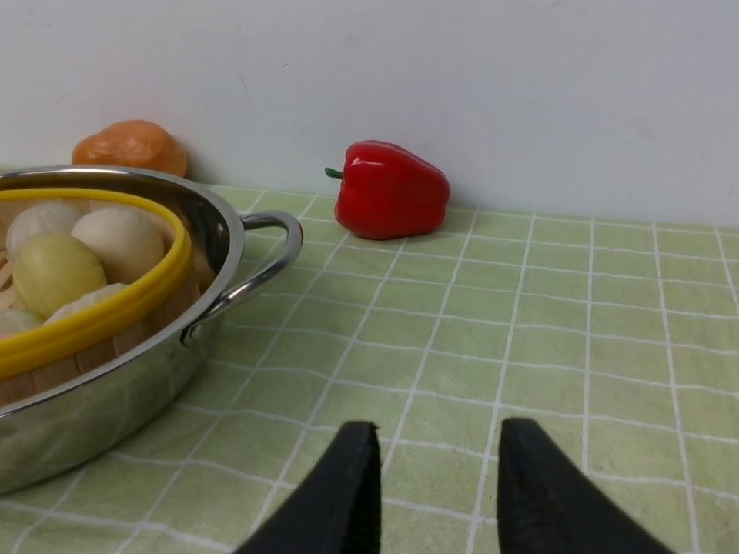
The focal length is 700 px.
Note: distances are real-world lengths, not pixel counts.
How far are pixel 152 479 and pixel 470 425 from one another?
164 millimetres

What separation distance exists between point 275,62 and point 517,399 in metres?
0.35

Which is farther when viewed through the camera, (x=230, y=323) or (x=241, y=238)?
(x=230, y=323)

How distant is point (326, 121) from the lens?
1.974ft

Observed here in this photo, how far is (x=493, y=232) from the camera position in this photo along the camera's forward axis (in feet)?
1.85

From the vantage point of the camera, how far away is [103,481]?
1.161 ft

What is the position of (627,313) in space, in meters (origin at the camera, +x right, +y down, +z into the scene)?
(0.172, 0.024, 0.456)

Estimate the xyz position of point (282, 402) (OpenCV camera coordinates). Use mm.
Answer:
(-49, 71, 397)

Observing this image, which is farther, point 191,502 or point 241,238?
point 241,238

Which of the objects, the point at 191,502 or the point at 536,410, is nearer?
the point at 191,502

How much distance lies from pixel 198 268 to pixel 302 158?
23.5 cm

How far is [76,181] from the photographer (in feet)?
1.63

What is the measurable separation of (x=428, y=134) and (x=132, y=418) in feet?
1.11

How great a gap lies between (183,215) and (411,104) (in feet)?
0.69

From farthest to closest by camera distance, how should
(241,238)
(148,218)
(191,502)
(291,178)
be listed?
(291,178) → (148,218) → (241,238) → (191,502)

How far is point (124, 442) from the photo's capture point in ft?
1.23

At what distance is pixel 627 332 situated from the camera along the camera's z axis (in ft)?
1.44

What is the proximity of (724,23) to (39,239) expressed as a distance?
0.46 meters

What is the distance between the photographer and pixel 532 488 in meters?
0.09

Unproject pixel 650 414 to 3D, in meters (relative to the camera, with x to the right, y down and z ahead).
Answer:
(0.154, 0.075, 0.373)

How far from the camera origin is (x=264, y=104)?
0.61m

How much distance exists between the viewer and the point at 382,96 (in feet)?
1.89

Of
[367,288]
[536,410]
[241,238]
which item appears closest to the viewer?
[536,410]
